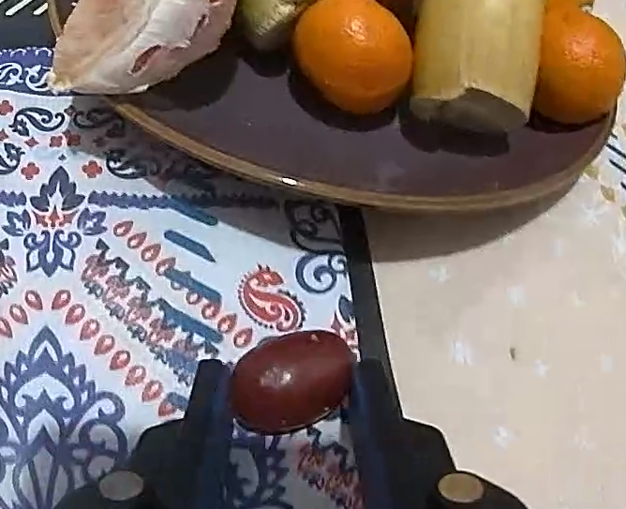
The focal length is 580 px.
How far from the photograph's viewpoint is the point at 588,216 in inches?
6.44

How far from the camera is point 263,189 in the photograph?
150 mm

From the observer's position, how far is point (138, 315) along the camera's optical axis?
129mm

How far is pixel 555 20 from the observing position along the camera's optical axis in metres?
0.150

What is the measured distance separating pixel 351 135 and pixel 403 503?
0.101 meters

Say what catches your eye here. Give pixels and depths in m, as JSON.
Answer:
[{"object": "dark red fruit", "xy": [291, 396], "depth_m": 0.115}, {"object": "plate", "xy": [369, 181], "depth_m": 0.130}]

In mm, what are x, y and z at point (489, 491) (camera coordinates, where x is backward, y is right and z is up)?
(-79, 27, -36)

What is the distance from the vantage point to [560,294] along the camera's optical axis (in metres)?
0.150

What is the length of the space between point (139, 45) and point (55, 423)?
84 millimetres

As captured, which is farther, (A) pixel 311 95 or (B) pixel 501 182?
(A) pixel 311 95

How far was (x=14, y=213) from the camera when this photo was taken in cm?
13.3

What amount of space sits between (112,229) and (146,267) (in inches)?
0.53

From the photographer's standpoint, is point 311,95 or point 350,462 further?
point 311,95

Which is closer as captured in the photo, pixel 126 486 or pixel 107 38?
pixel 126 486

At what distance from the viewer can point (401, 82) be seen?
143 millimetres

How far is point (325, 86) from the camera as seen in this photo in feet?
0.467

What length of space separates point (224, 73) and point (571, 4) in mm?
114

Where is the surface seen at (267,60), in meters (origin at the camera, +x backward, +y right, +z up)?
(-0.164, -0.013, 0.058)
